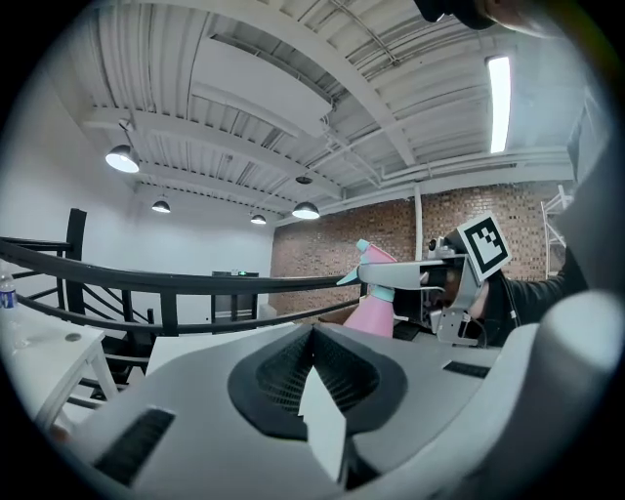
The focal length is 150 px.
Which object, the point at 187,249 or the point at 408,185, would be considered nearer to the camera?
the point at 408,185

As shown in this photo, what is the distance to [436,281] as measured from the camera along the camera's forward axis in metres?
0.138

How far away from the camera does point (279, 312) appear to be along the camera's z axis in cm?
545.2

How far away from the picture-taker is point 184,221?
4035mm

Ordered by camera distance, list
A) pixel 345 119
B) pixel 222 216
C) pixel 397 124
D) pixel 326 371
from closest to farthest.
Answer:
pixel 326 371 → pixel 397 124 → pixel 345 119 → pixel 222 216

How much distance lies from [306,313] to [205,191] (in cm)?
552.2

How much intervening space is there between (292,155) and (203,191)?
3.685 metres

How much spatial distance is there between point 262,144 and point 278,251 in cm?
423.0

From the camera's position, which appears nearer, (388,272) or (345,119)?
(388,272)

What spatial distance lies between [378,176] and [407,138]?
0.957 m

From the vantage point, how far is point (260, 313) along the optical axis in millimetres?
6098

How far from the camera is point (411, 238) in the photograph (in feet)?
9.393

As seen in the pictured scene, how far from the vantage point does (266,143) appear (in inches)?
94.90

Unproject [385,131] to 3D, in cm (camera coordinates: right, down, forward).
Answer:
(104.4, -174.6, 169.1)

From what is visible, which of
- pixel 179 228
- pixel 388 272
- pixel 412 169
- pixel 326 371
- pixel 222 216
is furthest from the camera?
pixel 222 216

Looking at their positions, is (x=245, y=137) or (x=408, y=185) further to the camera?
(x=408, y=185)

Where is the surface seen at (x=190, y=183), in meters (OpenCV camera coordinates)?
(-3.343, -1.810, 3.090)

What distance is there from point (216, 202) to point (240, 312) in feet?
15.438

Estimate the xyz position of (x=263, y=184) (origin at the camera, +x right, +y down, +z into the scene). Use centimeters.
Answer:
(-152.6, -196.6, 405.0)

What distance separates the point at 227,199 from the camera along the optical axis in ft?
16.447

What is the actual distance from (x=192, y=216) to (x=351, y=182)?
17.403 ft

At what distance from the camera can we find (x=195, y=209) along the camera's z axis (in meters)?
4.293

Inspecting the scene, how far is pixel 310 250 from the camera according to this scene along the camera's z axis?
483.6cm
